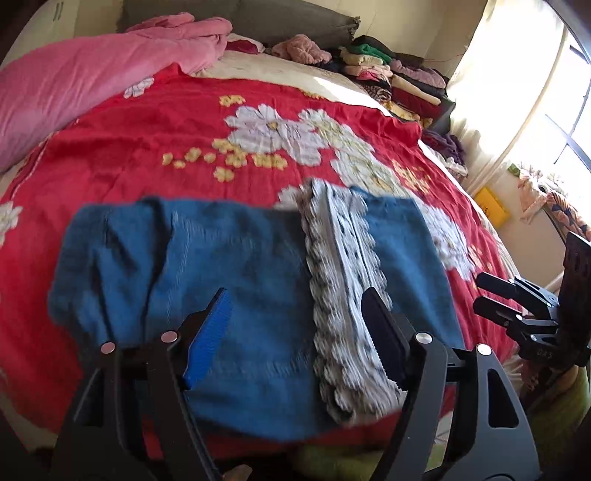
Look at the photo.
Query: please estimate depth for the spot at pixel (163, 285)
Report lengths in m.
Result: 0.11
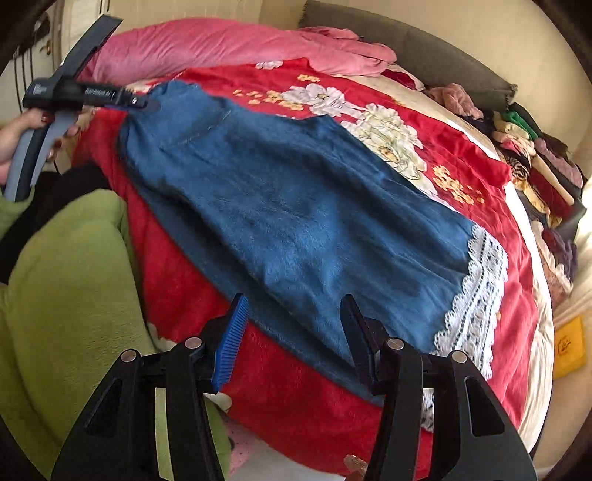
Query: please estimate depth for the spot at pixel (208, 251)
Report lengths in m.
Result: 0.16
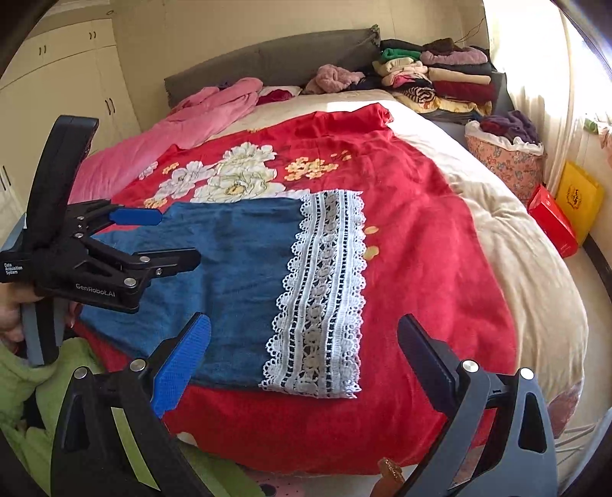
Query: please estimate depth for the spot at pixel (419, 417)
Report lengths in m.
Result: 0.11
